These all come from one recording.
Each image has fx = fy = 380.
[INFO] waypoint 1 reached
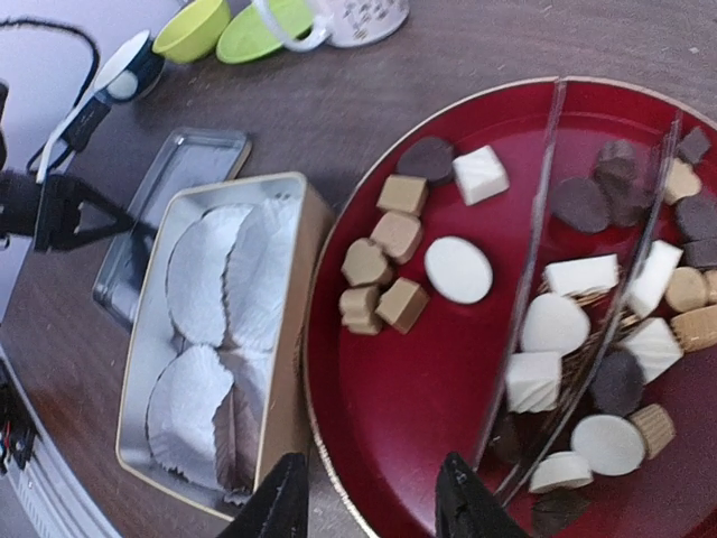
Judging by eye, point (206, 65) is 40.3 centimetres from the camera.
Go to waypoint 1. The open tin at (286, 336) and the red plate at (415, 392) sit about 7.3 centimetres from each other.
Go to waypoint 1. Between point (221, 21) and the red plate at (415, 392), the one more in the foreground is the red plate at (415, 392).
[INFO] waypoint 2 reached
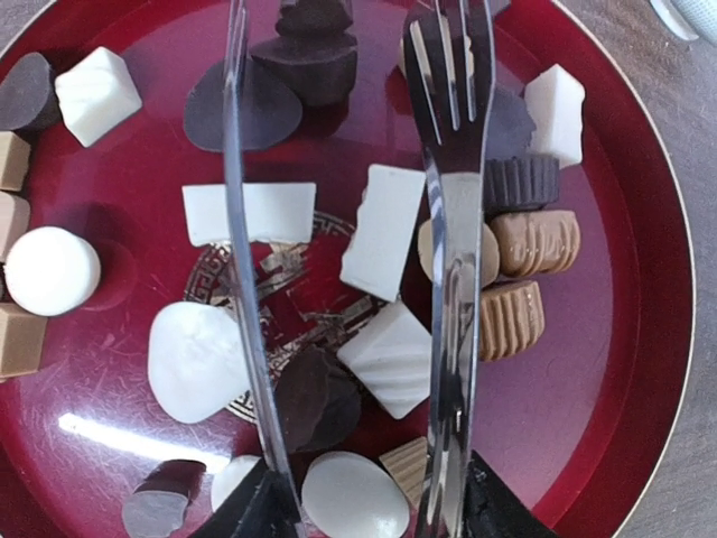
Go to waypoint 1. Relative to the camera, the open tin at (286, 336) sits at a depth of 18.8 centimetres.
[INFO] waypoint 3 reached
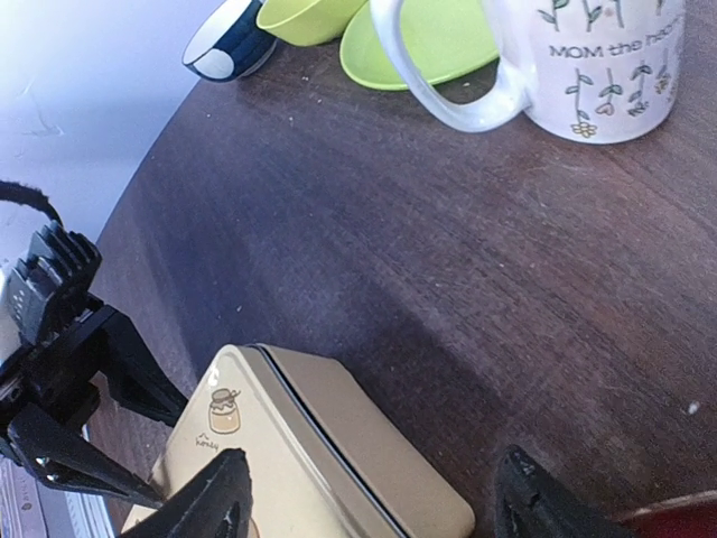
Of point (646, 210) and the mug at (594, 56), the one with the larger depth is point (646, 210).
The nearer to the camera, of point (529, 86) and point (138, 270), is point (529, 86).
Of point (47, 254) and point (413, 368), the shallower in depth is point (47, 254).
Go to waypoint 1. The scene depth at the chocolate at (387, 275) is 20.9 centimetres.
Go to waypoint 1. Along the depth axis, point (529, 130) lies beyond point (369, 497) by 5.8 centimetres.
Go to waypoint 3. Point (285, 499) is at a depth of 10.7 centimetres.
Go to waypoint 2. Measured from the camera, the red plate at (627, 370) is 12.8 centimetres away.
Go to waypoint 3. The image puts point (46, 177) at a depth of 41.9 centimetres.
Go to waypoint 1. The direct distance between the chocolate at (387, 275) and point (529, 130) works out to 13.4 centimetres.
